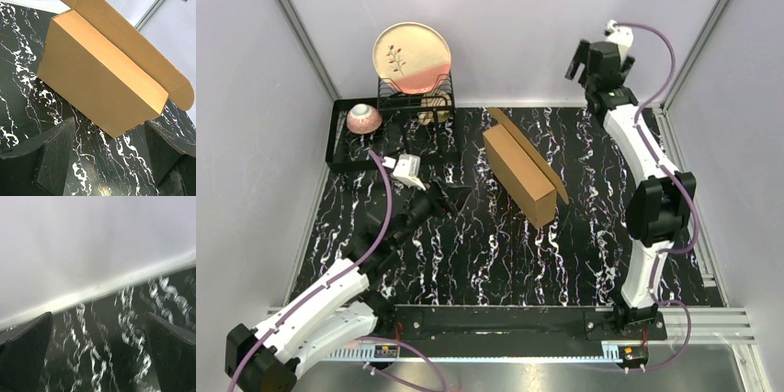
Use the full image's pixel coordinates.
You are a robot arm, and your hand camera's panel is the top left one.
1. Is the tool tip left of the paper box @ (95, 78)?
No.
2. Is the paper box @ (95, 78) still farther away than 30 cm along the line the tool tip is pointing?
No.
